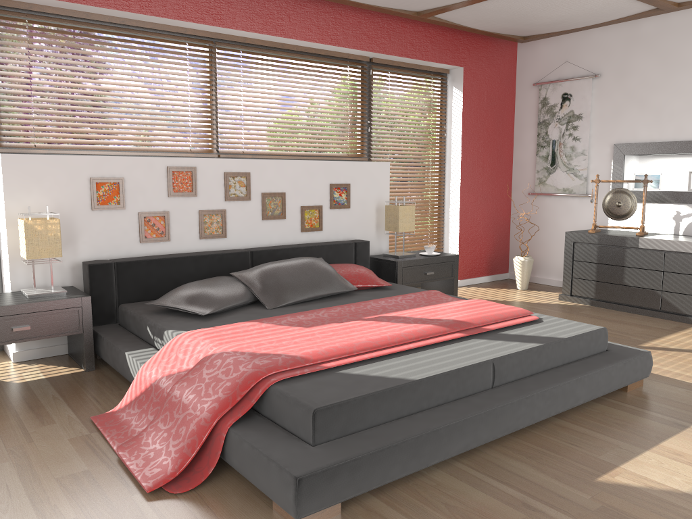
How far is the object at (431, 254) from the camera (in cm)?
507.2
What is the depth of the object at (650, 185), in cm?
527.8
